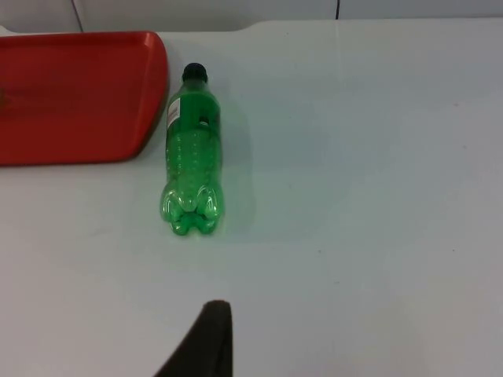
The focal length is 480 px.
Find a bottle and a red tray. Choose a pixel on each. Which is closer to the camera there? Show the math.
Bottle: pixel (192, 195), depth ≈ 45.1 cm
Red tray: pixel (82, 94), depth ≈ 62.6 cm
Depths: 45.1 < 62.6
Closer: bottle
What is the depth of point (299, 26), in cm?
71.8
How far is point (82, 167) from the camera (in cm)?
54.8
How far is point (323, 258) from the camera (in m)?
0.459
